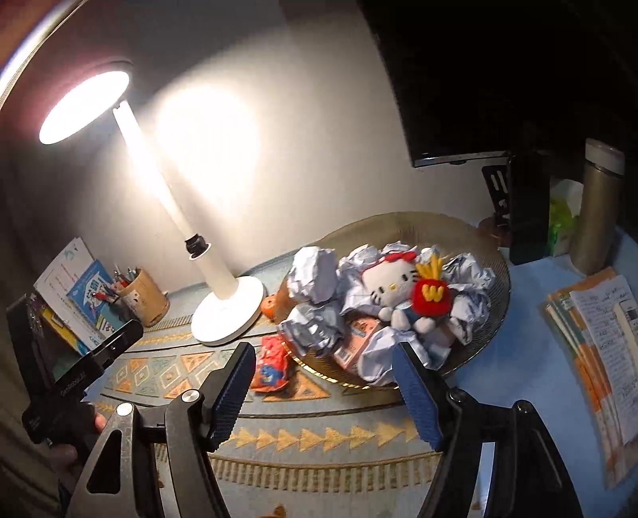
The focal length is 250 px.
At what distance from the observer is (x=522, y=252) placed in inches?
10.85

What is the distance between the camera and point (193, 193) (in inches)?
15.25

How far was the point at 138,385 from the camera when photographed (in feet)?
1.161

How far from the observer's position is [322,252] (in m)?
0.252

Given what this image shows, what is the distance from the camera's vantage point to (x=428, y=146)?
23.2 centimetres

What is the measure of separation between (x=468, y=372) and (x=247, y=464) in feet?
0.858

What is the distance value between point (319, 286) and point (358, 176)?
22.1 cm

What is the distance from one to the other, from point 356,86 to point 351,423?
0.434 metres

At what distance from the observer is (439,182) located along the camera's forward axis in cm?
35.8

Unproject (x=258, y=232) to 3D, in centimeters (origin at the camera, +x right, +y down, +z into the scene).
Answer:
(-11.7, -9.3, 44.0)

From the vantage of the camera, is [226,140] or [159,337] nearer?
[226,140]

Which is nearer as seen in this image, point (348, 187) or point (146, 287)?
point (348, 187)

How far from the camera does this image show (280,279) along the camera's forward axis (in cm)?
45.2

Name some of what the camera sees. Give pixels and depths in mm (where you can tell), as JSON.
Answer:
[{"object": "small pink box", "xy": [351, 339], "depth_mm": 244}, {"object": "monitor", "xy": [499, 80]}, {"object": "white cat plush", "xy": [399, 283], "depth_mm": 220}, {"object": "red snack packet", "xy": [271, 363], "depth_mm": 281}, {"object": "white desk lamp", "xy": [227, 311], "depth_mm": 406}, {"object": "round wicker basket", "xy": [495, 255], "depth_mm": 225}]

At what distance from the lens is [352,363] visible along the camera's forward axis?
229 mm

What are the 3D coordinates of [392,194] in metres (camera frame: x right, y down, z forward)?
(0.119, -0.148, 0.381)

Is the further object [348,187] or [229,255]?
[229,255]

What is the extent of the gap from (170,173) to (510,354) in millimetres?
584
